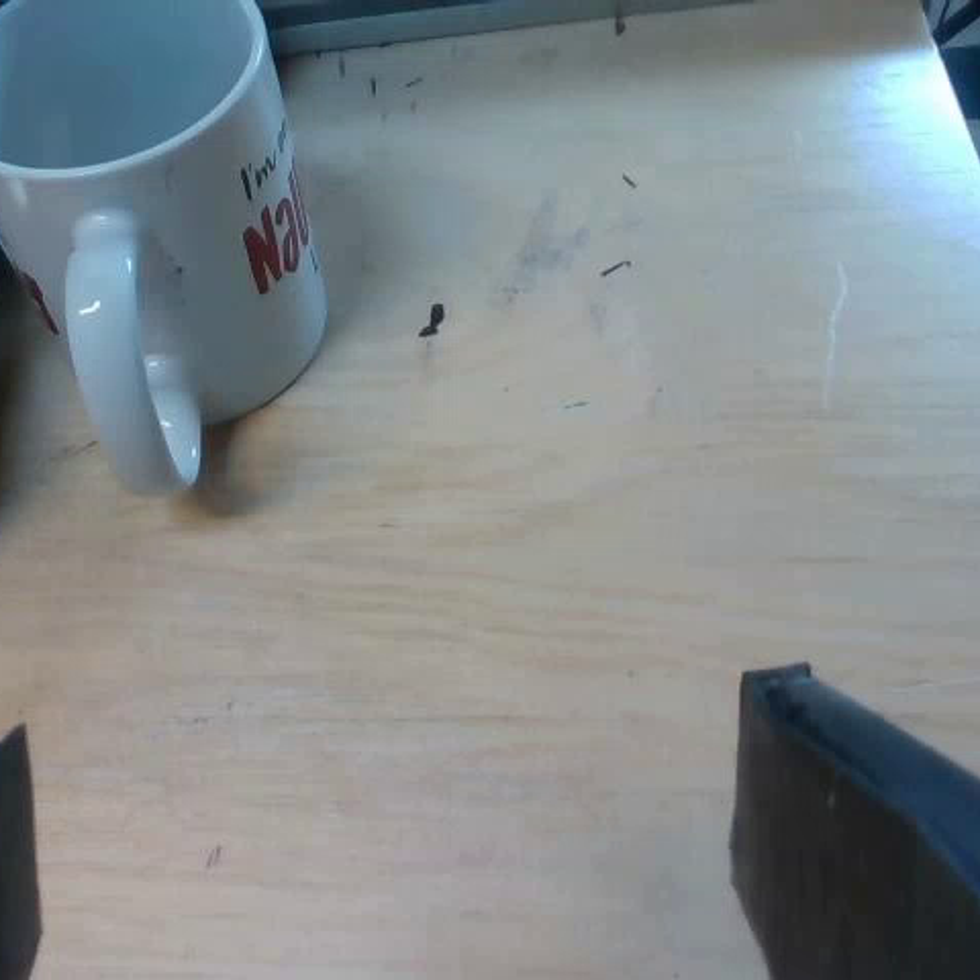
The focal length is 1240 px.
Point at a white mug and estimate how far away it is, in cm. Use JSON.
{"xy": [137, 215], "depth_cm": 28.8}
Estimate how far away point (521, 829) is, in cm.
27.8
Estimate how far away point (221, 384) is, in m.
0.341
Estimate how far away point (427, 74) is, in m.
0.428
